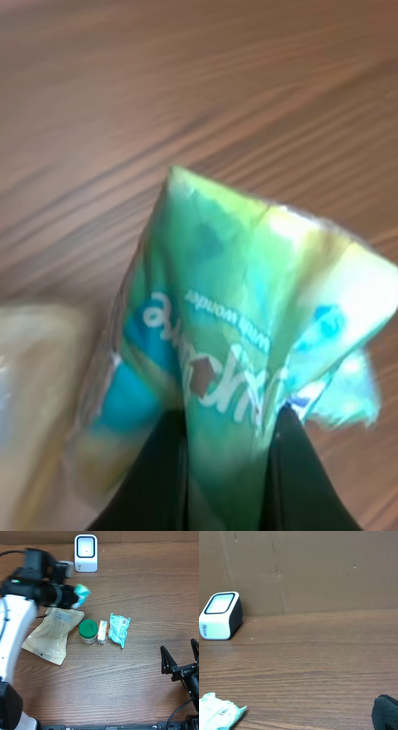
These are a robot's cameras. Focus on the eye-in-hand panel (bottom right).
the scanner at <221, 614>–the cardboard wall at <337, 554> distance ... 324 mm
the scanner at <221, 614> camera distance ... 546 mm
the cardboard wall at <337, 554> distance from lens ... 566 mm
